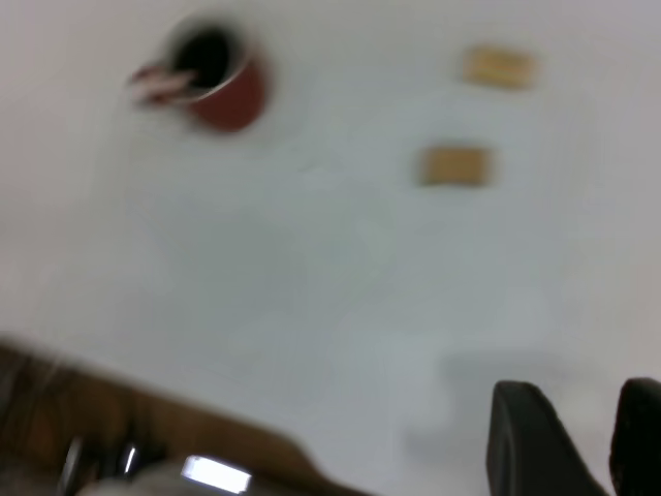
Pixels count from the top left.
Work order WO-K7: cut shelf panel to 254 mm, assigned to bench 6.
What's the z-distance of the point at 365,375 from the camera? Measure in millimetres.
605 mm

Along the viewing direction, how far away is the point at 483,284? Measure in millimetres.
606 mm

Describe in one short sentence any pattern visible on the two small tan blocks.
The two tan blocks look plain, with no clear pattern visible.

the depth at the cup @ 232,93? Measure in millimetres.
579 mm

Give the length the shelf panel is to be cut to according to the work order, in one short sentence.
The shelf panel is to be cut to 254 mm.

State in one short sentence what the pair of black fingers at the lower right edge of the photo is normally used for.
They are normally used for gripping and picking up objects.

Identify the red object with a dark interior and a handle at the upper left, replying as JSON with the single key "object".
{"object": "cup"}

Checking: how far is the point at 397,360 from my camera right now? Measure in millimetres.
604 mm

